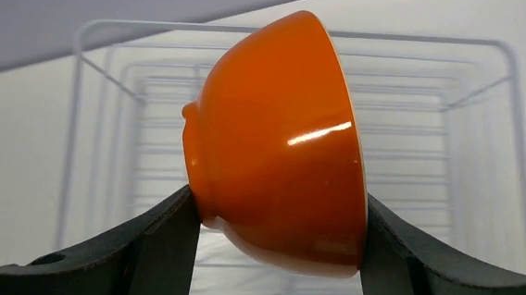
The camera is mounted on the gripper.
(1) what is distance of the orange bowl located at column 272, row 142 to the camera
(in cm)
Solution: Estimated at 11.1 cm.
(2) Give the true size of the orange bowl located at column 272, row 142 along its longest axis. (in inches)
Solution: It's about 3.4 in long.
